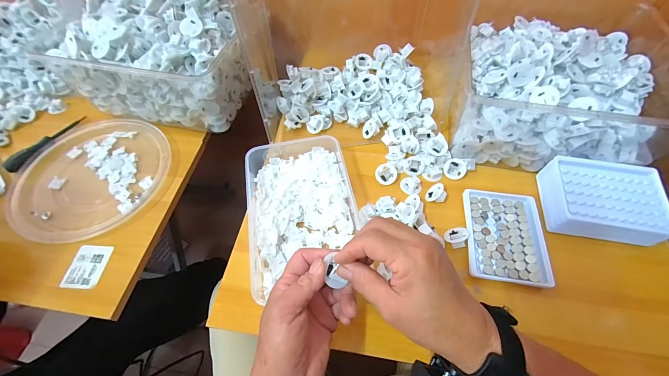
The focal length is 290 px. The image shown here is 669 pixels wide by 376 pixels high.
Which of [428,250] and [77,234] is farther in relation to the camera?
[77,234]

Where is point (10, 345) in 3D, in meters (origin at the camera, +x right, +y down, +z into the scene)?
(-0.828, 0.404, 0.731)

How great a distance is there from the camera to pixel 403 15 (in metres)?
0.558

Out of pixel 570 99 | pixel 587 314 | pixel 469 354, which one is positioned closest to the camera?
pixel 469 354

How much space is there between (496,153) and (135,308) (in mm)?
626

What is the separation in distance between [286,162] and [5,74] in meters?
0.623

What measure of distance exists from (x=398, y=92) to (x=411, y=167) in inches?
5.69

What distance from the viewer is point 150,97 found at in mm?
468

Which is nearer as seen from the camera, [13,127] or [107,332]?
[107,332]

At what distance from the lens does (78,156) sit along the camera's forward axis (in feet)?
1.638

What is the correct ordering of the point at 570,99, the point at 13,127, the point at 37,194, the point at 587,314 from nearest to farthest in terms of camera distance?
the point at 587,314, the point at 570,99, the point at 37,194, the point at 13,127

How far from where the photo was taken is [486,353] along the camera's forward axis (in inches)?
8.34

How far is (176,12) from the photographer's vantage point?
0.448 meters

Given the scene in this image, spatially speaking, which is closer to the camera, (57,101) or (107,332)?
(107,332)

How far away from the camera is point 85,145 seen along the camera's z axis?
50.6 cm

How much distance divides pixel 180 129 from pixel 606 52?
2.383 ft

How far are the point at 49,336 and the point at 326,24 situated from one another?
1.141 m

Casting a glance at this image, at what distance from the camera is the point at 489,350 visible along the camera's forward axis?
212 mm

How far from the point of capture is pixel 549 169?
416 millimetres

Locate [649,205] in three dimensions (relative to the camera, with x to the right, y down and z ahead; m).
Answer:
(0.411, 0.023, 0.373)

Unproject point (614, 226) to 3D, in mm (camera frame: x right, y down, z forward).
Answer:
(355, 49, 362)

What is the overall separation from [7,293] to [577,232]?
0.756 meters

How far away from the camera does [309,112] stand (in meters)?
0.537
